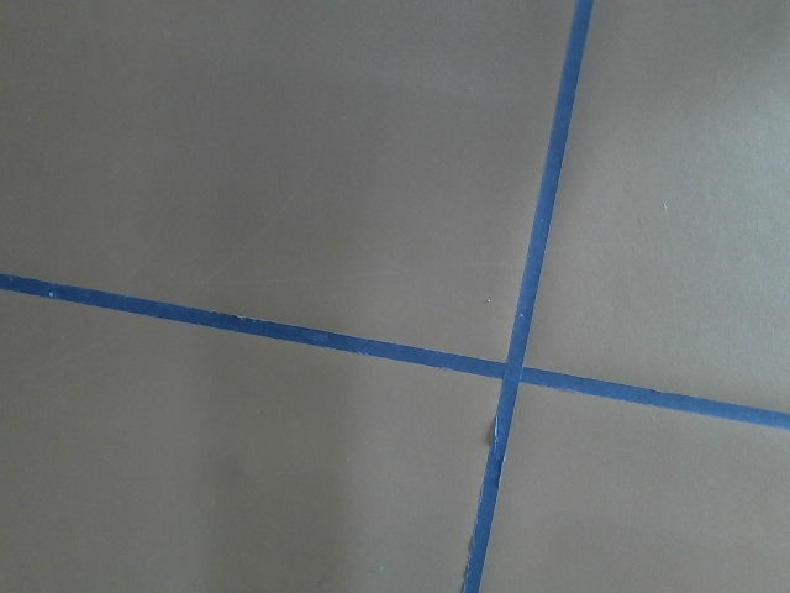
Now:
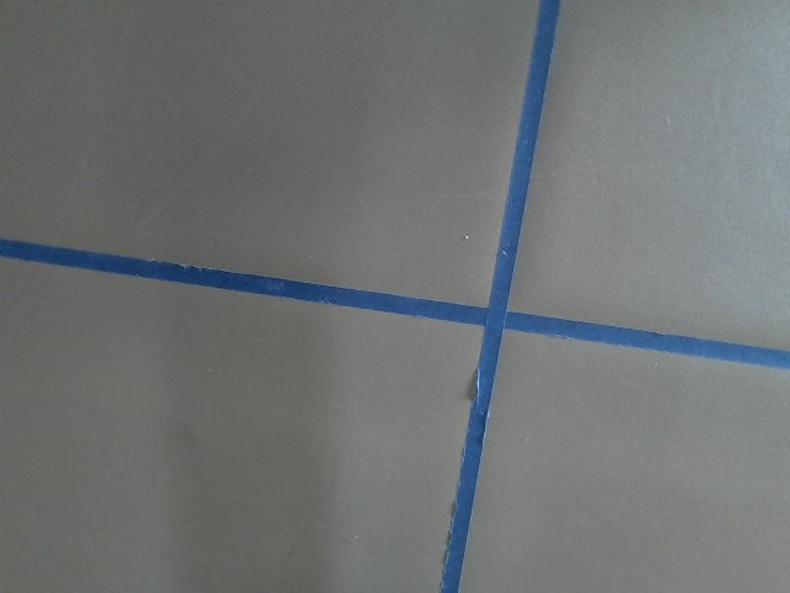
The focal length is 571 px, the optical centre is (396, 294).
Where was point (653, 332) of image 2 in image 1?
[652, 390]
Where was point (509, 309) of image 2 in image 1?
[524, 365]
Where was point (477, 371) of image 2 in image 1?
[495, 419]
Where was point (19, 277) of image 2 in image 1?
[94, 322]
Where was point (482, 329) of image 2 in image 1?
[500, 382]
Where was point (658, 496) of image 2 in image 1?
[656, 539]
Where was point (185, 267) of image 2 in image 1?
[241, 318]
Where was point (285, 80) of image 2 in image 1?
[337, 162]
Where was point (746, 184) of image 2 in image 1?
[733, 263]
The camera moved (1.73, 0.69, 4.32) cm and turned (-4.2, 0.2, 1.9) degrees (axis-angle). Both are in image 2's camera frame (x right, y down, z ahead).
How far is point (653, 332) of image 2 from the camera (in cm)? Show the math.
In image 1: (652, 390)
Lens distortion: small
Without the rotation = (652, 390) rotated by (4.2, -0.2, -1.9) degrees = (650, 339)
Disparity in y = 339 − 332 = 7 px, too small to triangulate
Estimated depth ≈ 31.0 cm
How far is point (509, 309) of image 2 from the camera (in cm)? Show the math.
In image 1: (524, 365)
Lens distortion: small
Without the rotation = (524, 365) rotated by (4.2, -0.2, -1.9) degrees = (523, 319)
Disparity in x = 523 − 509 = 14 px
Pixels from centre = 523 − 396 = 127 px
Depth = (focal length × move right − pixels from centre × move ahead) ÷ disparity = (571 × 1.73 − 127 × 4.32) ÷ 14 = (987.83 − 548.64) ÷ 14 = 439.19 ÷ 14 = 31.4 cm
